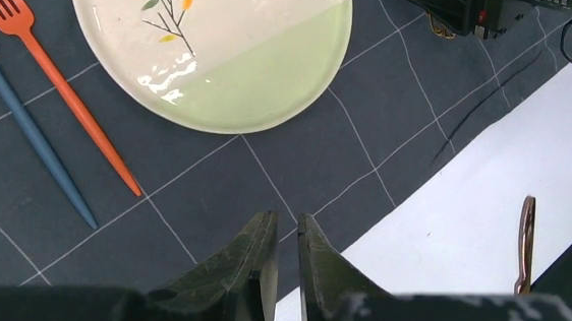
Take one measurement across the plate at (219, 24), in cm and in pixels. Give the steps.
True size ~ 20.3 cm
Edges: (82, 30), (349, 30)
Size in pixels = 349 - 82 = 267 px
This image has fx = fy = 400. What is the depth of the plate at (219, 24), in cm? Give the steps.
Distance = focal length * true size / size in pixels = 400 * 20.3 / 267 = 30.4 cm
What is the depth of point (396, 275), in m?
0.391
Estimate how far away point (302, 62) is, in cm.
33.0
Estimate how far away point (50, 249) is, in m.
0.274
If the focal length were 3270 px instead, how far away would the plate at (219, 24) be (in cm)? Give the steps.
Distance = focal length * true size / size in pixels = 3270 * 20.3 / 267 = 248.6 cm
